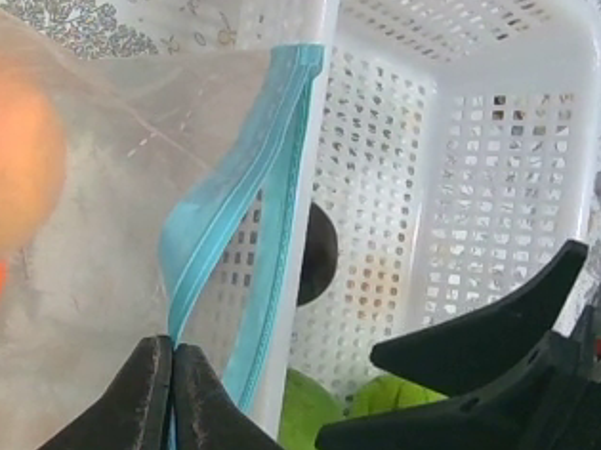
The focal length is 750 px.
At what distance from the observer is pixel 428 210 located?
1.819 feet

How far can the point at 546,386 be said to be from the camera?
0.948 feet

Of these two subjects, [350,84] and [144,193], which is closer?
[144,193]

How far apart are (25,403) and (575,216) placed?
354 millimetres

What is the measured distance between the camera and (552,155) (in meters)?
0.52

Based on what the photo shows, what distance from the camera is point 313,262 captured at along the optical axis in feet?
1.30

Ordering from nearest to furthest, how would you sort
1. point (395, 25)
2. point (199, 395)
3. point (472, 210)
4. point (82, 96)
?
point (199, 395) → point (82, 96) → point (395, 25) → point (472, 210)

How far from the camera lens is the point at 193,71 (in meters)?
0.41

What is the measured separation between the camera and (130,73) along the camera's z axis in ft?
1.25

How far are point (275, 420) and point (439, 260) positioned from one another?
25.5cm

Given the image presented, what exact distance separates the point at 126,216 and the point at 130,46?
87 mm

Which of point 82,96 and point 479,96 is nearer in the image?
point 82,96

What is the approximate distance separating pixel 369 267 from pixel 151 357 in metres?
0.40

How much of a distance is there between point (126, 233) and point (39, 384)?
0.09 meters

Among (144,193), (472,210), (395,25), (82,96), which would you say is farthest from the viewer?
(472,210)

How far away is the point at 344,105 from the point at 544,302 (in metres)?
0.18

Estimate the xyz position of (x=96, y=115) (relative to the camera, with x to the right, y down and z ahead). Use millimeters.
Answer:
(-102, -55, 367)

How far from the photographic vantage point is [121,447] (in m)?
0.09

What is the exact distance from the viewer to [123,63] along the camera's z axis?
0.38 metres

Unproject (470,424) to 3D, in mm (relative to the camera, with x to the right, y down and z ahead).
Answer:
(67, 80, 309)

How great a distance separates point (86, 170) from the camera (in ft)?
1.20

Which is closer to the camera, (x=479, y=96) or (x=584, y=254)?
(x=584, y=254)

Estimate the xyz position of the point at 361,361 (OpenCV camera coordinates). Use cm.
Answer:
(4.0, 9.4, 52.1)
